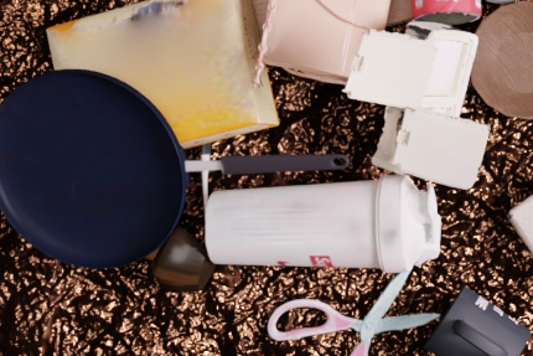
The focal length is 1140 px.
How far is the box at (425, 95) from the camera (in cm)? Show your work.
Edges: (427, 21), (427, 180)
Physical size across the view ≈ 14.4 cm
Size in pixels = 180 - 21 = 159 px
Distance = focal length · physical size / size in pixels = 1140 · 14.4 / 159 = 103.2 cm
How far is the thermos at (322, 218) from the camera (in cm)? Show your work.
Edges: (204, 225), (441, 225)
Physical size across the view ≈ 23.0 cm
Size in pixels = 441 - 204 = 237 px
Distance = focal length · physical size / size in pixels = 1140 · 23.0 / 237 = 110.6 cm
